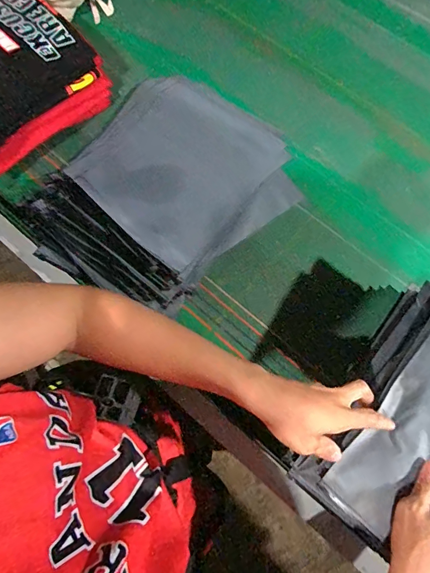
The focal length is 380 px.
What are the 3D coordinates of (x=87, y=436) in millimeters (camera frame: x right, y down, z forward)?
(-133, 155, 398)

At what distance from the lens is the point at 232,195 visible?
0.704 meters

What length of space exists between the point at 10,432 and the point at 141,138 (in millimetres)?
615

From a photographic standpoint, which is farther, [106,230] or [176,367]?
[106,230]

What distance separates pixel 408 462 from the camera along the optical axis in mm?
421

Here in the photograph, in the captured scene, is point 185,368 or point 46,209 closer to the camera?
point 185,368

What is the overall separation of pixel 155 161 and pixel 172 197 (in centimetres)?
8.6

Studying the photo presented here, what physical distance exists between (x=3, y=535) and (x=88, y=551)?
111 millimetres

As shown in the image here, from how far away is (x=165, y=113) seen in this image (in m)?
0.742

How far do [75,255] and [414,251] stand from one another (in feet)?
1.937

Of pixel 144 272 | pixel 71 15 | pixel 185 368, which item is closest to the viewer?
pixel 185 368

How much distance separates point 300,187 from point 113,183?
34.5cm

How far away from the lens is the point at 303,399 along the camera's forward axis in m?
0.398

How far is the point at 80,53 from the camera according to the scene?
0.643 m

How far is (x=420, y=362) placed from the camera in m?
0.447

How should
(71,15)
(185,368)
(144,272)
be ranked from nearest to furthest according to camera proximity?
(185,368)
(144,272)
(71,15)

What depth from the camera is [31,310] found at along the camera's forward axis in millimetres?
341

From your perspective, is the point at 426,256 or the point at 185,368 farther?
the point at 426,256

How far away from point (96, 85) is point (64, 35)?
0.085m

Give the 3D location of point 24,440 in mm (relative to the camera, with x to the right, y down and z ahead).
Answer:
(-134, 108, 268)

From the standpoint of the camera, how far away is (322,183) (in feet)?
2.372

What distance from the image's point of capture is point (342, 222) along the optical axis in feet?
2.347

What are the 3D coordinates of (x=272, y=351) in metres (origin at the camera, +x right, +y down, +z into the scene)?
(0.094, 0.107, 0.630)
